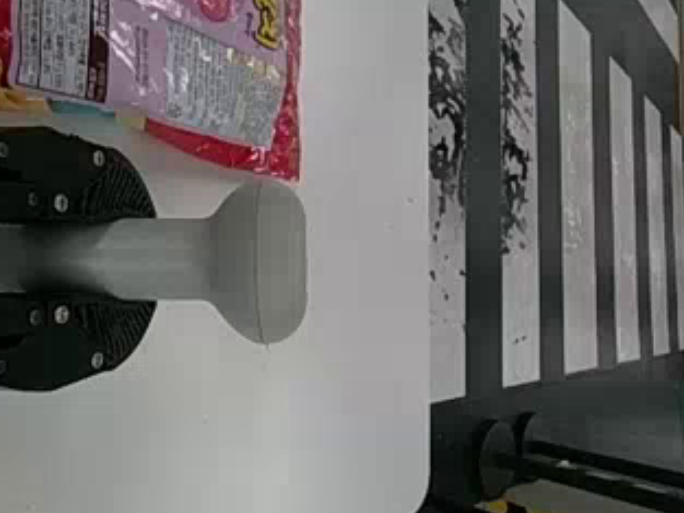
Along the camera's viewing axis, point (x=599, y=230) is 3.31 meters out.
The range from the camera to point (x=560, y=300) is 2.77 meters.
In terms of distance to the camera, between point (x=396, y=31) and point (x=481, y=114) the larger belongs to point (x=481, y=114).
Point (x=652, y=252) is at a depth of 4.24 meters.
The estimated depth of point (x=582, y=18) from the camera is 3.27 meters.
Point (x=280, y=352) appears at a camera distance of 0.37 meters.
